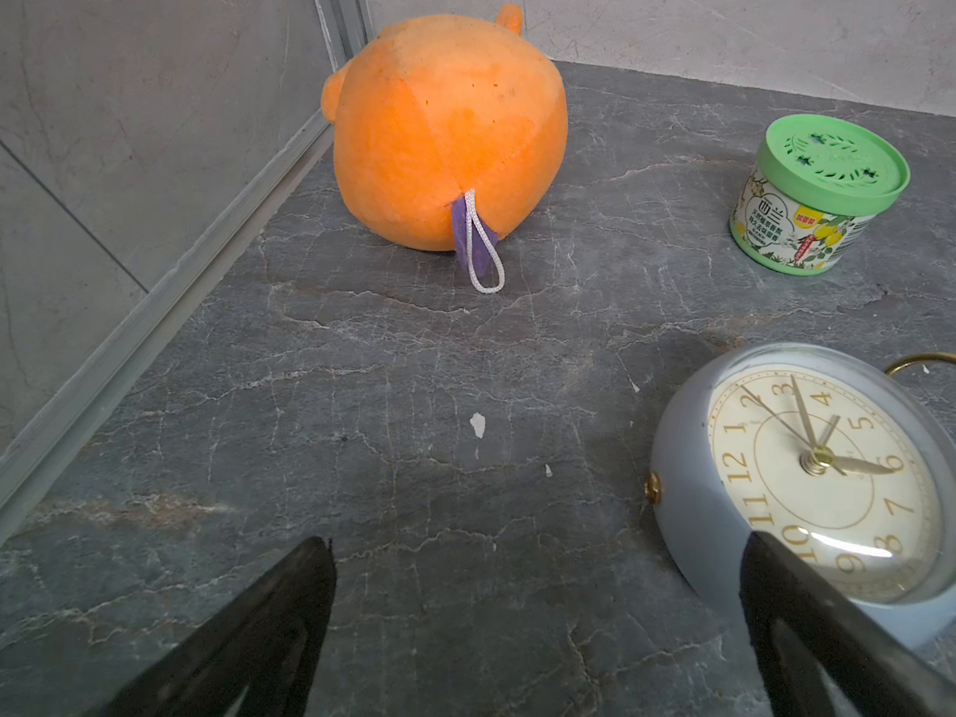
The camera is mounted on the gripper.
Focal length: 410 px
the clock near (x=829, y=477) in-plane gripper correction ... Right by 8.0cm / up by 0.3cm
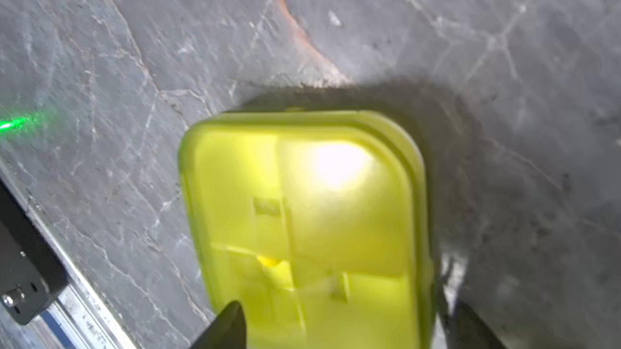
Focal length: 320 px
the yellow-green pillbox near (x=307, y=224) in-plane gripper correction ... Left by 1.2cm / up by 3.3cm
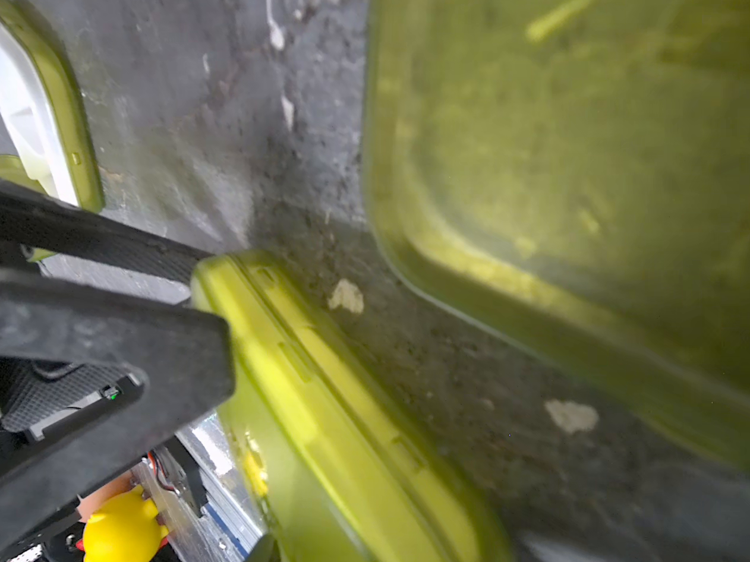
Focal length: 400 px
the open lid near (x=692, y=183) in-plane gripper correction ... Right by 3.2cm / up by 8.1cm
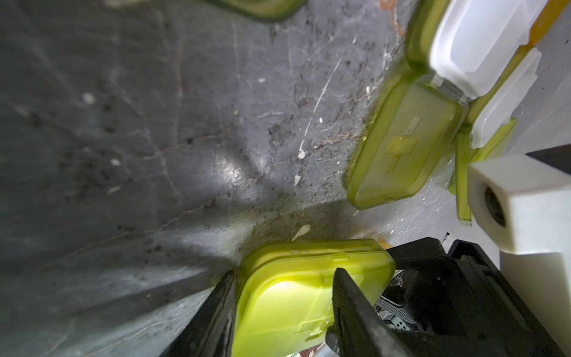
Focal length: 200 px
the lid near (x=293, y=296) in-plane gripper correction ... Right by 0.4cm / down by 0.4cm
